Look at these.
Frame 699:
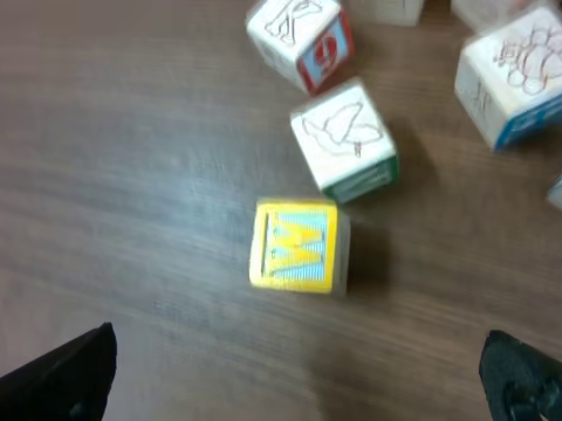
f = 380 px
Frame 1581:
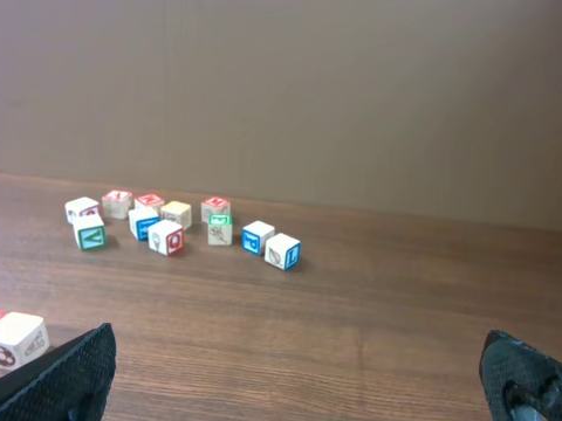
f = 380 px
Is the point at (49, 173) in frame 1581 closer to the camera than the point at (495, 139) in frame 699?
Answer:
No.
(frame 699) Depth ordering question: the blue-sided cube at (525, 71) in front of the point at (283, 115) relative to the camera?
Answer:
Yes.
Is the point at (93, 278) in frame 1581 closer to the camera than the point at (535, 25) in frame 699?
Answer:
No.
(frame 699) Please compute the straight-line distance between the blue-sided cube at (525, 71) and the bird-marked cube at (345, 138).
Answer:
6.1 cm.
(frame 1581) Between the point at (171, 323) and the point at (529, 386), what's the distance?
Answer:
33.8 cm.
